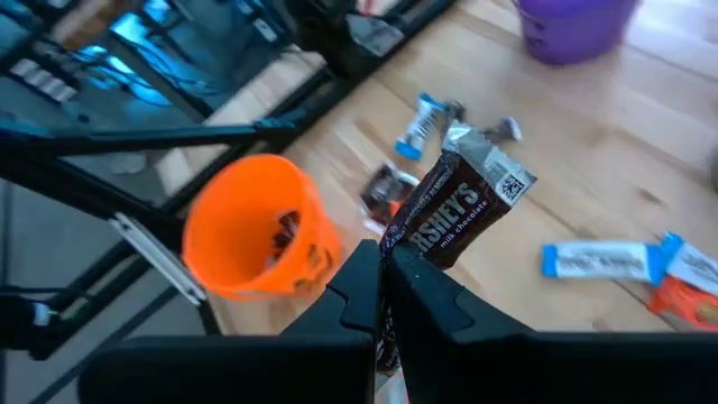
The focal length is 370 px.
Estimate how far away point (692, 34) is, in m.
0.390
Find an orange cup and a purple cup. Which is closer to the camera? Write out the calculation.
Orange cup: pixel (260, 189), depth: about 42.3 cm
Purple cup: pixel (572, 28), depth: about 37.6 cm
Compare the depths: 37.6 < 42.3
Answer: purple cup
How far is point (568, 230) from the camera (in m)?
0.353
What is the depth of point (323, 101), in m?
0.535
